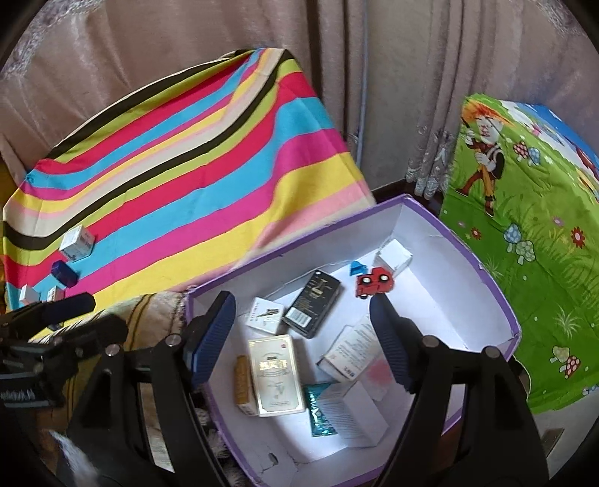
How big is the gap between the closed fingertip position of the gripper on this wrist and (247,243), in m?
0.14

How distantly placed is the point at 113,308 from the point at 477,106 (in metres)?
0.66

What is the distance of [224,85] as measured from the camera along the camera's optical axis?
1.668 feet

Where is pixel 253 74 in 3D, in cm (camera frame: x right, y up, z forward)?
(-11.7, 37.4, 44.1)

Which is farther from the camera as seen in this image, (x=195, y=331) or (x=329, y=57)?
(x=329, y=57)

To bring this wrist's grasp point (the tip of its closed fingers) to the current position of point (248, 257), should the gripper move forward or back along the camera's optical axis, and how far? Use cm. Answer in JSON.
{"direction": "forward", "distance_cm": 10.4}

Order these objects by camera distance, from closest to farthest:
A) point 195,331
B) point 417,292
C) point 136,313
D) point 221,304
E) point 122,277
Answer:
point 195,331 → point 221,304 → point 136,313 → point 122,277 → point 417,292

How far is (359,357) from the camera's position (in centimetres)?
20.0

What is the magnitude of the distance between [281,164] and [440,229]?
20.6 cm

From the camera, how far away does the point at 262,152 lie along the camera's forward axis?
319 mm

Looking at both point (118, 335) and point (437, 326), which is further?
point (437, 326)

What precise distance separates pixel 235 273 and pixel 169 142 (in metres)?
0.42

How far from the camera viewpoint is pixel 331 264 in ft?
1.05

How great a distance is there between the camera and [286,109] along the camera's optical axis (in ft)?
0.93

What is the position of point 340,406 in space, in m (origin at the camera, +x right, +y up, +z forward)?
(0.037, -0.169, 0.177)

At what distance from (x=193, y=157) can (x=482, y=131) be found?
22.66 inches

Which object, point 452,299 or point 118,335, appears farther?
point 452,299

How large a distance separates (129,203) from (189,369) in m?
0.39

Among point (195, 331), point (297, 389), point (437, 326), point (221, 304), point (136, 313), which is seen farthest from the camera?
point (437, 326)

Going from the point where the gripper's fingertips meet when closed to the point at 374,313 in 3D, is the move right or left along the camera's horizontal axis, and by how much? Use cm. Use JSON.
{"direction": "right", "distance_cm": 3.4}

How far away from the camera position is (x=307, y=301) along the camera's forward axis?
0.28 metres

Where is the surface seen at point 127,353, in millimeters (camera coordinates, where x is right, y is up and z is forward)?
(-71, -49, 63)

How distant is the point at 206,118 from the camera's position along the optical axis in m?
0.48

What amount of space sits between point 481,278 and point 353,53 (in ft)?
1.92

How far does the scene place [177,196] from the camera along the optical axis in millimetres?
320

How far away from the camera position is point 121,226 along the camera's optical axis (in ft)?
0.97

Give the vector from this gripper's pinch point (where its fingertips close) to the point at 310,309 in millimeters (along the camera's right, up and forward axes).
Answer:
(7, -56, 141)
